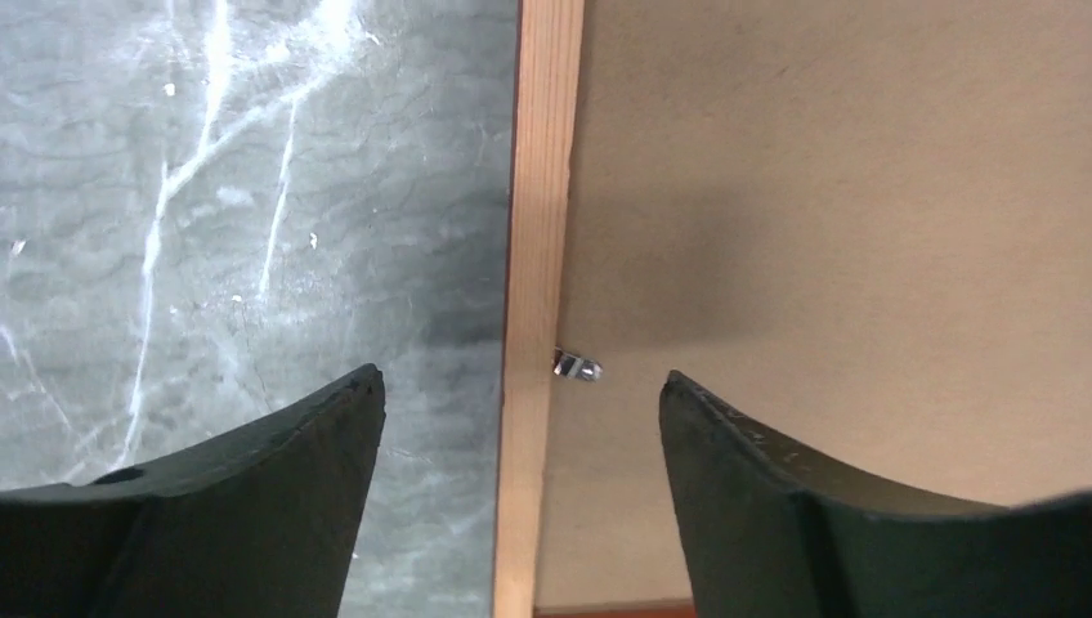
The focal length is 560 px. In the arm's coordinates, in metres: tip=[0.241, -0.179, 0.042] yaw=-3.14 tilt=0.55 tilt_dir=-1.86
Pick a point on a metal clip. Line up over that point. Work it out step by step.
Metal clip: pixel (574, 367)
Going straight down, the gripper lands at: (508, 331)
Gap right in the picture ≈ 0.023 m
Gap up in the picture ≈ -0.014 m
Picture right, in the arm's axes = (cos(yaw), sin(yaw)) = (cos(-3.14), sin(-3.14)) = (-1.000, -0.002)
Picture up, in the arm's axes = (-sin(yaw), cos(yaw)) = (0.002, -1.000)
Move = gap right × picture right + gap up × picture up = 0.023 × (-1.000, -0.002) + (-0.014) × (0.002, -1.000) = (-0.023, 0.014) m
New position = tip + move = (0.241, -0.179) + (-0.023, 0.014) = (0.218, -0.165) m
Distance to move = √((-0.023)² + 0.014²) = 0.027 m
Lined up before moving (within 0.02 m)? 0.027 ≥ 0.02, so no
